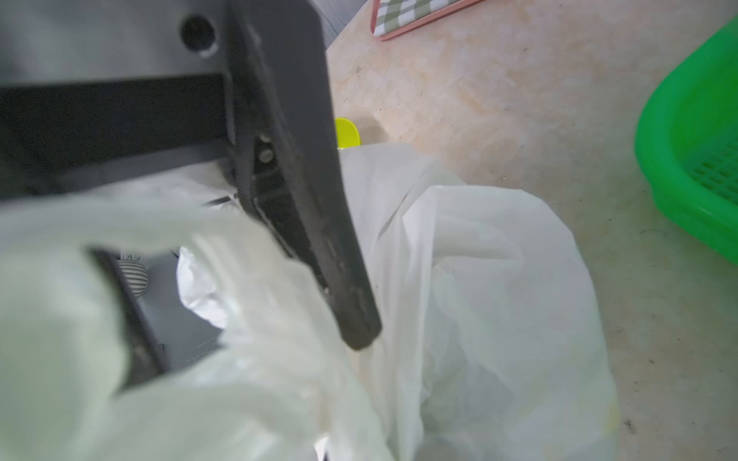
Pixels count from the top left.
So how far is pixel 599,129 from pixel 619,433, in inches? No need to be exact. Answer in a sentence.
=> A string stretched from pixel 599,129 to pixel 619,433 would measure 10 inches.
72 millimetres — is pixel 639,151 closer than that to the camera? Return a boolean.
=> false
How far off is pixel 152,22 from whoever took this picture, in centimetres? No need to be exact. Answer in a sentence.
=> Pixel 152,22 sits 5 centimetres from the camera.
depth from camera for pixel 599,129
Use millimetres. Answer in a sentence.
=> Pixel 599,129 sits 260 millimetres from the camera.
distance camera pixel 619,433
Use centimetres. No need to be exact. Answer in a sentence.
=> Pixel 619,433 sits 21 centimetres from the camera.
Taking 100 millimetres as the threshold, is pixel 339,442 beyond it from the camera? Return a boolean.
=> false
